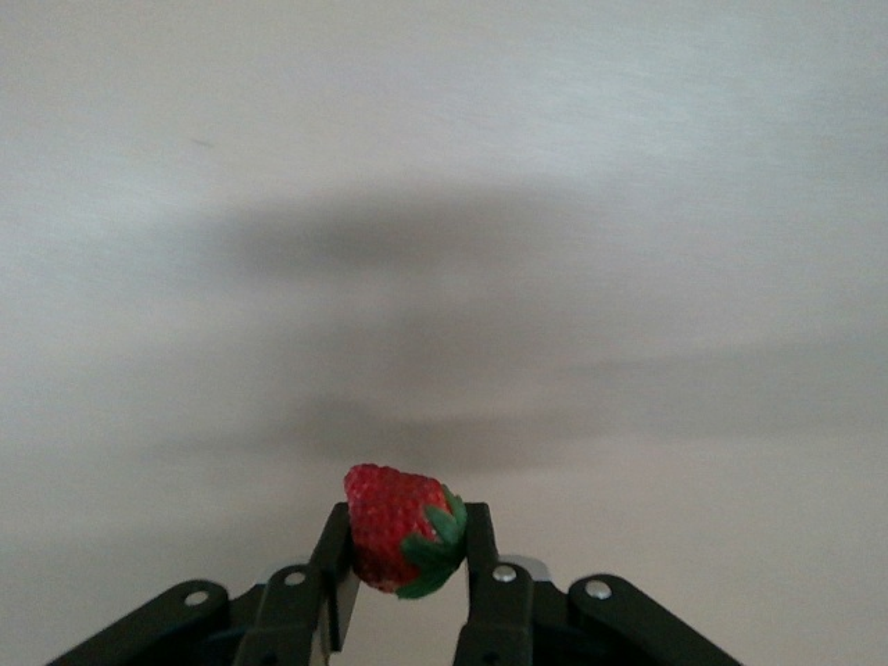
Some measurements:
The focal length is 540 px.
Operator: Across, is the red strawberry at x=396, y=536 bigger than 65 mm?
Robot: no
